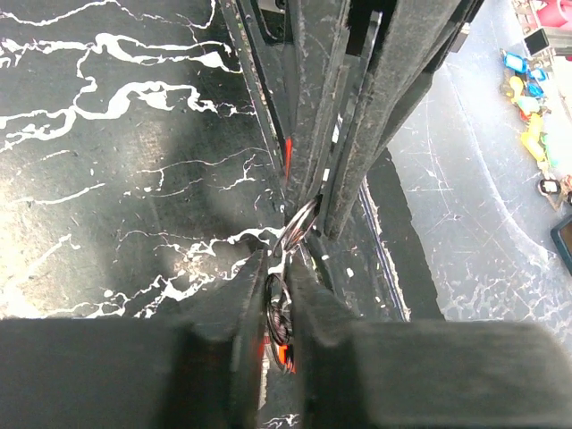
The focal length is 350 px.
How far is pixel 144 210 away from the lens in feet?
0.781

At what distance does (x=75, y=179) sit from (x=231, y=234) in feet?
0.361

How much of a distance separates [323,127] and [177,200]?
18.0cm

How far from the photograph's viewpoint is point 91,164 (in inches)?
9.01

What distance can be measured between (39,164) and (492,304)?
449 mm

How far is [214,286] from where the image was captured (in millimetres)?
250

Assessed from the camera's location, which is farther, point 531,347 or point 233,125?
point 233,125

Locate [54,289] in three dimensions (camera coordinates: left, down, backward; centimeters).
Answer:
(13.3, 4.3, -20.6)

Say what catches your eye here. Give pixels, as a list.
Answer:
- thin metal keyring (301, 222)

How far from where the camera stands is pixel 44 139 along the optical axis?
21.9 cm

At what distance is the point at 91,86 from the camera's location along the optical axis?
0.782 feet

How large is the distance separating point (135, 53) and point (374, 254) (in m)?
0.259

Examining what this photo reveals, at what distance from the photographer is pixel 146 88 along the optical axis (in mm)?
256

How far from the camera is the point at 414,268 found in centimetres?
34.2

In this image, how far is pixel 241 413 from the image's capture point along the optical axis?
7.4 centimetres

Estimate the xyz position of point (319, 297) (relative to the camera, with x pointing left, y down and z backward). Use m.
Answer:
(-0.011, 0.022, -0.095)

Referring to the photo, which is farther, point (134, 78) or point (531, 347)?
point (134, 78)

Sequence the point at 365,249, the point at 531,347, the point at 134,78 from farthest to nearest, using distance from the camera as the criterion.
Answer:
the point at 365,249 → the point at 134,78 → the point at 531,347
